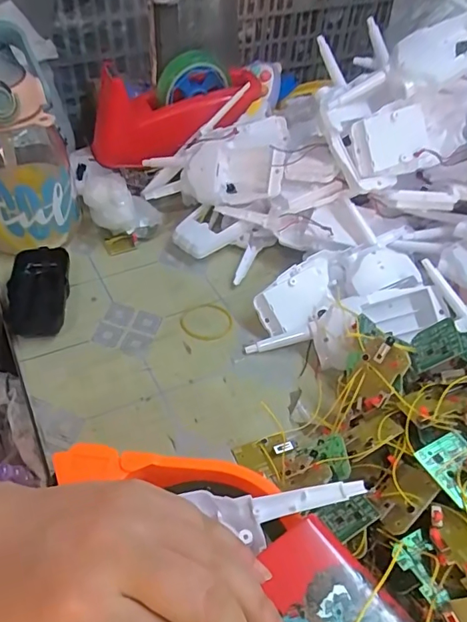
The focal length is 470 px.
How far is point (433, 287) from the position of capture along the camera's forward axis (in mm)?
407

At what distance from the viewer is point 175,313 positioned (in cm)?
45.2

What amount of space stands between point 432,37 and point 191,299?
0.33 metres

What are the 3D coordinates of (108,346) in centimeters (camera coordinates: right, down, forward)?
(-11.4, 3.3, 41.4)

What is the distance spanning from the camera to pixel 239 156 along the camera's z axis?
51.4 cm

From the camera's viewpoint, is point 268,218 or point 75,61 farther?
point 75,61

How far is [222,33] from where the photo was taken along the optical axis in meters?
1.00

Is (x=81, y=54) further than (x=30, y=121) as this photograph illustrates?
Yes

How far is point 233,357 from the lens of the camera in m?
0.41

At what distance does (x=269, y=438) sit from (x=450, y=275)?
0.22 metres

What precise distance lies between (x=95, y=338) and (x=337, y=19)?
1.23 m

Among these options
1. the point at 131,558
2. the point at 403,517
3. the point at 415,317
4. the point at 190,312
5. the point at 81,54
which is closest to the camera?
the point at 131,558

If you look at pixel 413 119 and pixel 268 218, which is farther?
pixel 268 218

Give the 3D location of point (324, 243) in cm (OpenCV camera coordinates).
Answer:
(8.8, -6.4, 47.3)

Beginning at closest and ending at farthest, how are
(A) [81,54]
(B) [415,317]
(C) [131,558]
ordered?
(C) [131,558]
(B) [415,317]
(A) [81,54]

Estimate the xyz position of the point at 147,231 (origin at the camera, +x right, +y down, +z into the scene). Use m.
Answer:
(-0.095, -0.085, 0.520)

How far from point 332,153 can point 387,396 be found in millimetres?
251

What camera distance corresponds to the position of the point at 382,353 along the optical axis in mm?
328

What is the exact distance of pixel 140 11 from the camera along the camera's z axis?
949 millimetres

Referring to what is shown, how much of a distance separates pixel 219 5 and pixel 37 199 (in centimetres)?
68.1

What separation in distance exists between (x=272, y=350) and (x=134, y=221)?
0.21 metres

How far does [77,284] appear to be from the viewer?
0.48 m

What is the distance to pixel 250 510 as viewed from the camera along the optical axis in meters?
0.23
